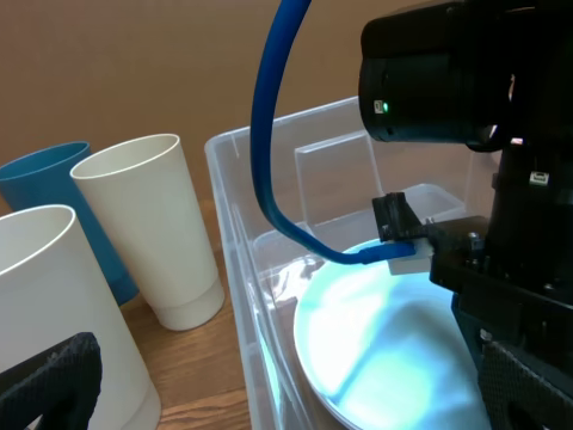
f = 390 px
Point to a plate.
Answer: (x=389, y=341)
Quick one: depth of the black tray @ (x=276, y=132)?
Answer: Can't see any black tray
